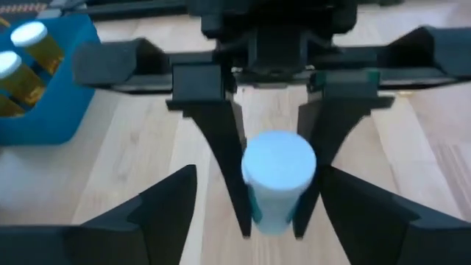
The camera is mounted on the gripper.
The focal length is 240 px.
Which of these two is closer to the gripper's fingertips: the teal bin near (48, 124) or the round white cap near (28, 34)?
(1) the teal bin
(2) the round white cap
(1)
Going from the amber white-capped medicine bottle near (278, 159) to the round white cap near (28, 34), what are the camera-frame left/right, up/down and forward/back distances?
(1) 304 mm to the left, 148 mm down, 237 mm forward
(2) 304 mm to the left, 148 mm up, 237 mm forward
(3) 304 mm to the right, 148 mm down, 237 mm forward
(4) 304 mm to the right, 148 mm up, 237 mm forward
(2)
